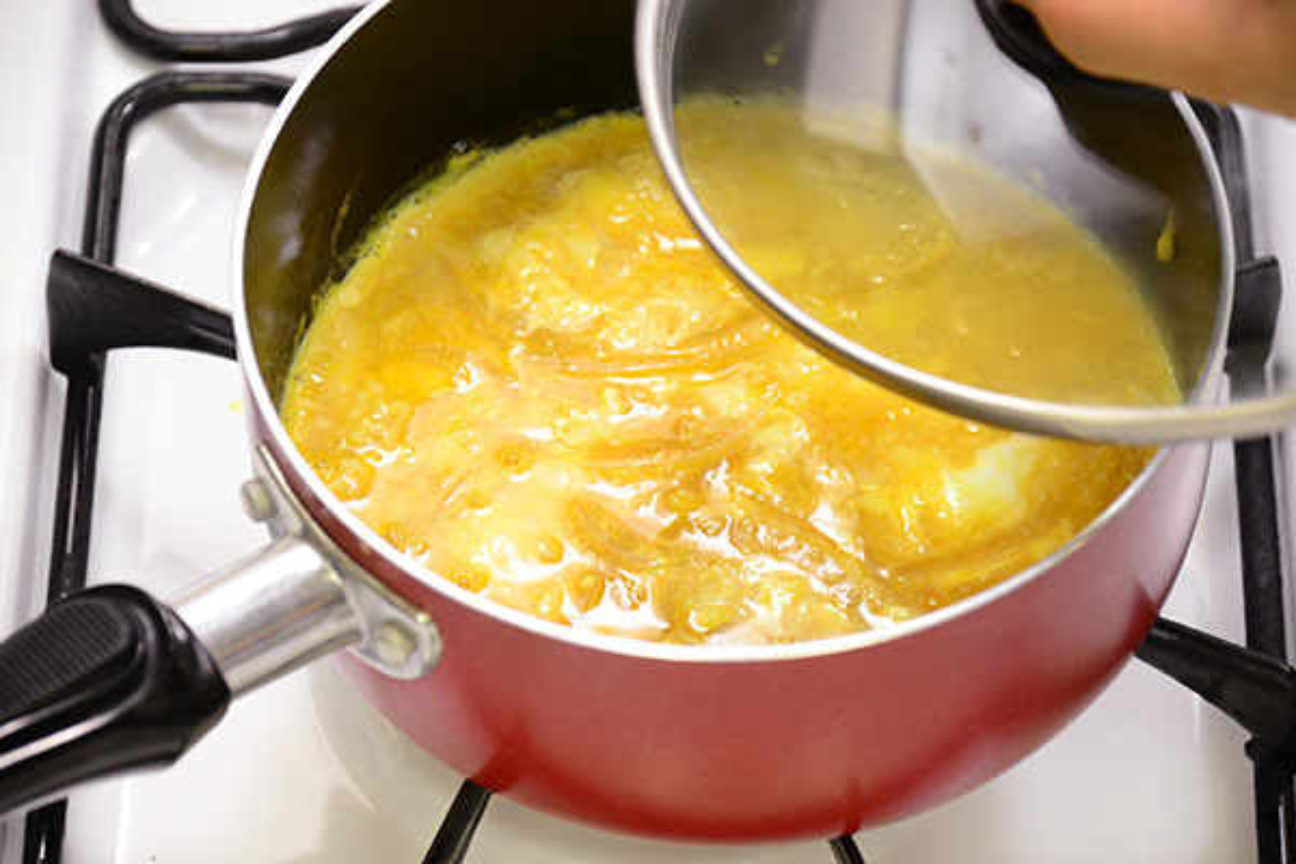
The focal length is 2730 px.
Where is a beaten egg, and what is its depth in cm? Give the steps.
Pixel: (692, 402)
Endpoints: (297, 363), (1171, 396)
Span in the image = √((1171 − 297)² + (396 − 363)²) = 875 px
Physical span ≈ 16.0 cm
Distance = focal length × physical span ÷ span in the image = 2730 × 16.0 ÷ 875 = 49.9 cm
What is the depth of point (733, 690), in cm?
41.2
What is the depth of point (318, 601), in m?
0.419
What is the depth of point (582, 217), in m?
0.547
